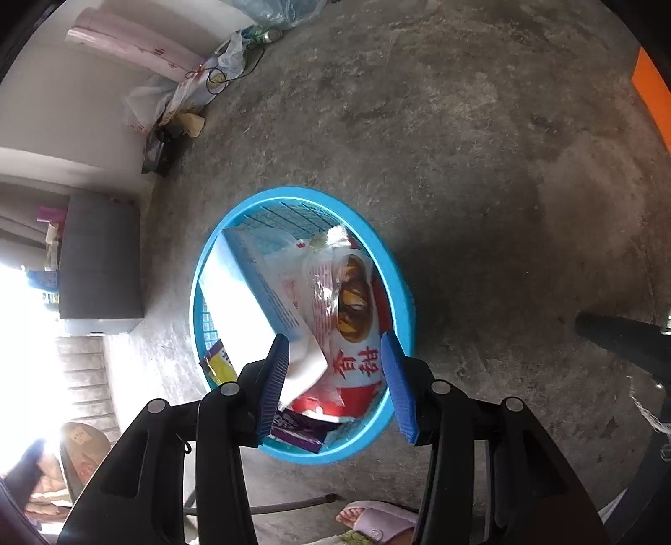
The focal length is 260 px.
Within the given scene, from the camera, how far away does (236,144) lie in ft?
1.923

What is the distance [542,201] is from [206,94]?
101.7 centimetres

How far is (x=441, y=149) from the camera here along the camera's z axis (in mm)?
340

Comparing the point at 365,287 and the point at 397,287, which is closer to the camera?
the point at 397,287

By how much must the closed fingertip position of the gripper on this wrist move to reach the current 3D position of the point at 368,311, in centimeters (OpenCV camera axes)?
(2.5, -1.1, 5.6)

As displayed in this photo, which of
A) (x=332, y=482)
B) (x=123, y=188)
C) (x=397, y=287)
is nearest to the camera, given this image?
(x=397, y=287)

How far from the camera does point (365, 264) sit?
18.3 cm

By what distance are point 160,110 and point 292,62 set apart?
663 millimetres

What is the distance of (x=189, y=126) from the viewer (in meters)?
0.711

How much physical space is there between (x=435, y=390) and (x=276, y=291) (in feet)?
0.452

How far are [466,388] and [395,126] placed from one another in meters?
0.427

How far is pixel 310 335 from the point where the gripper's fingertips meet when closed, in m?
0.049

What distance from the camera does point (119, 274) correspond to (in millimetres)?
807

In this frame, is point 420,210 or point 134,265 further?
point 134,265

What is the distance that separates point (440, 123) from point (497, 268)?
9.66 inches

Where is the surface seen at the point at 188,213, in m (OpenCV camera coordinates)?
(-0.431, -0.189, 0.673)

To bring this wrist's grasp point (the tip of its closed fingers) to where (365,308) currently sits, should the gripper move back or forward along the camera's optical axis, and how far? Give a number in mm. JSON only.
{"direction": "forward", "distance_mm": 55}

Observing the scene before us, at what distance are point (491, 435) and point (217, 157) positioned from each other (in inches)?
30.84

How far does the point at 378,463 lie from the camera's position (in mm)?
357

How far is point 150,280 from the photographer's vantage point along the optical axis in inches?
31.48

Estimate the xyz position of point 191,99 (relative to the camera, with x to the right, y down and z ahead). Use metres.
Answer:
(-0.512, -0.643, 0.672)

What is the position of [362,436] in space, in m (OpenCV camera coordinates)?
(0.021, 0.110, 0.154)

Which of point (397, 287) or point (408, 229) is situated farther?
point (408, 229)

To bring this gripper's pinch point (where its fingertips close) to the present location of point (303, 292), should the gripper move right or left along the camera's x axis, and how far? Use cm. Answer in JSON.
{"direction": "left", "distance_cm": 2.2}

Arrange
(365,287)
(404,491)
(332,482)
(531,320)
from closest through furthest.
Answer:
(365,287) → (531,320) → (404,491) → (332,482)

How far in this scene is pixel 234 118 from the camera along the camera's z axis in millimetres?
615

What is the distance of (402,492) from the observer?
1.075 ft
